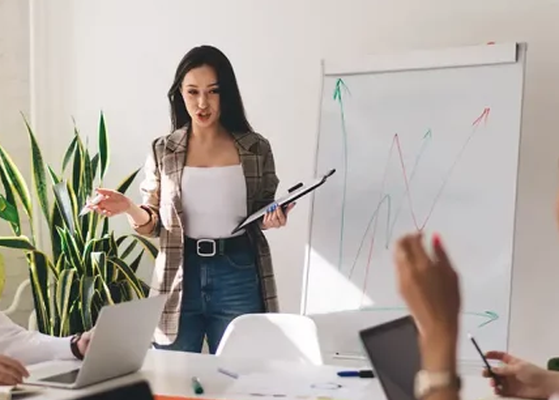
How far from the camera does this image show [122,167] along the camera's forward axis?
15.0 feet

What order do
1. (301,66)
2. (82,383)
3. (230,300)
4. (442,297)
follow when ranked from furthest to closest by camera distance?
(301,66), (230,300), (82,383), (442,297)

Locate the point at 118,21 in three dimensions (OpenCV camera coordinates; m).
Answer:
(-0.77, -0.86, 4.60)

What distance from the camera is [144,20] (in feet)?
14.8

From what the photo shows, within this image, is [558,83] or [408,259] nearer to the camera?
[408,259]

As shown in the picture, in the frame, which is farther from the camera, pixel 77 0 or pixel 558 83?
pixel 77 0

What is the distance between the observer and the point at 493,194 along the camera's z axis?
339cm

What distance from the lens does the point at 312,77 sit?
13.3ft

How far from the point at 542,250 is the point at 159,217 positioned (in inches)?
56.8

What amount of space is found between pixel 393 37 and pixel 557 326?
4.31ft

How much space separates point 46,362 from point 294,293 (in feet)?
5.44

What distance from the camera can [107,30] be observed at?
4628 mm

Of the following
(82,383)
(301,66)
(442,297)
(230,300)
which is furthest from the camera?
(301,66)

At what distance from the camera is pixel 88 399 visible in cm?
142

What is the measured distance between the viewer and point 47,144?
188 inches

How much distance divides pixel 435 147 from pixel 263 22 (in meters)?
1.08

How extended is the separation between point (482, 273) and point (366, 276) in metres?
0.46

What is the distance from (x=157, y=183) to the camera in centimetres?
357

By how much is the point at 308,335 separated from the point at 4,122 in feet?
7.75

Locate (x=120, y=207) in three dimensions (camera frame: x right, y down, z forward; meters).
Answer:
(-0.58, 0.03, 3.46)

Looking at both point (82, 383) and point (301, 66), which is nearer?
point (82, 383)

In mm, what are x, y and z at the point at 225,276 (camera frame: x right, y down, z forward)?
(-195, 276, 3400)

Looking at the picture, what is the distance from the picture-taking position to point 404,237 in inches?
52.4
